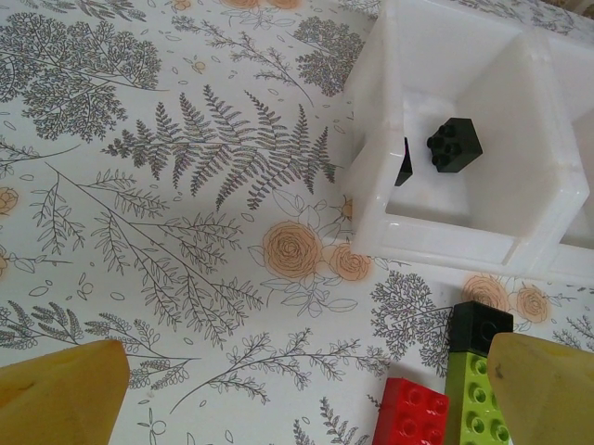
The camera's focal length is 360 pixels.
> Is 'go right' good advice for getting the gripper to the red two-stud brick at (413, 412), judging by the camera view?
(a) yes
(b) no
(a) yes
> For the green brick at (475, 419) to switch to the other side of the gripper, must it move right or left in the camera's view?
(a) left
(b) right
(a) left
